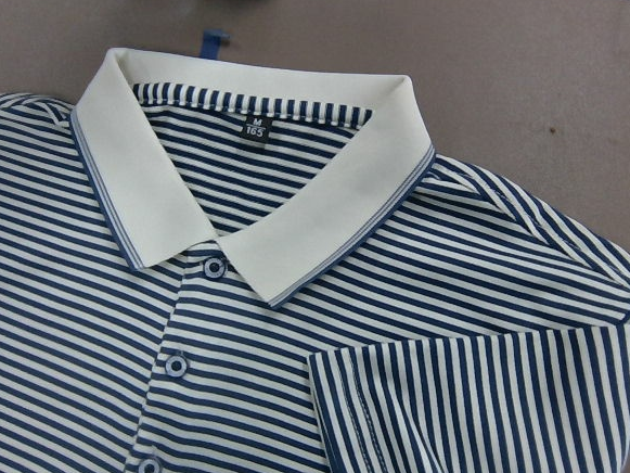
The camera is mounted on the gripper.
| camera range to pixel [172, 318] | 249 mm. |
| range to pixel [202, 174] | 267 mm. |
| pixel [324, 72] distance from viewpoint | 266 mm. |
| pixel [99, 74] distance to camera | 267 mm. |
